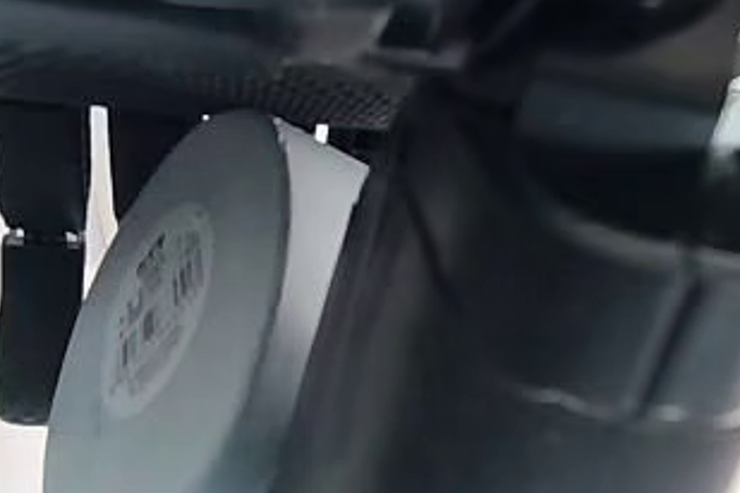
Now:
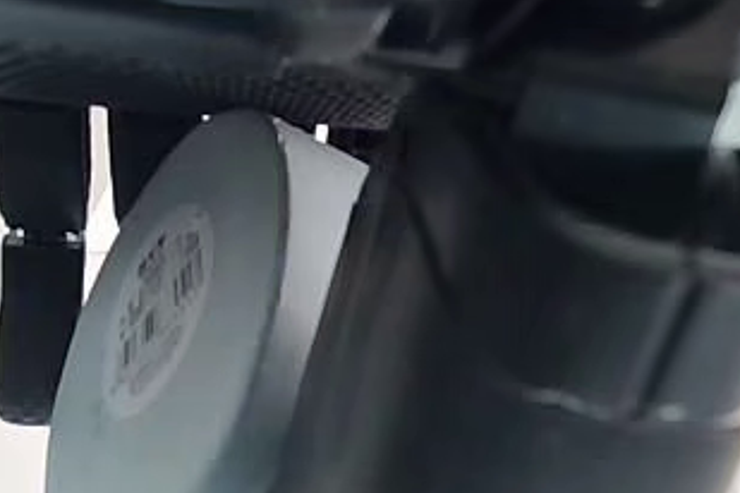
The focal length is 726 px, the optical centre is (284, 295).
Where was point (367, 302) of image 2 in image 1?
on the gripper
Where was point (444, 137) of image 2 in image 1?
on the gripper
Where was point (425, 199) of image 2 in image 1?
on the gripper
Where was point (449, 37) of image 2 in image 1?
on the gripper
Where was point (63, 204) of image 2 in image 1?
on the gripper
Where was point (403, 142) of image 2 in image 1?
on the gripper
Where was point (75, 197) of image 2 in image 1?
on the gripper
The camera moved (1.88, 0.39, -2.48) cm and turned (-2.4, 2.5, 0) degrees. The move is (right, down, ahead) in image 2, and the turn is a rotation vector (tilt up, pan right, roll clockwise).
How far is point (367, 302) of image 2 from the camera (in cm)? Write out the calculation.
Same point in image 1: it moves with the camera, so can't triangulate
Depth ~ 6.1 cm
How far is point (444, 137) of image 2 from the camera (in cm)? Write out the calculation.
Same point in image 1: it moves with the camera, so can't triangulate
Depth ~ 5.5 cm
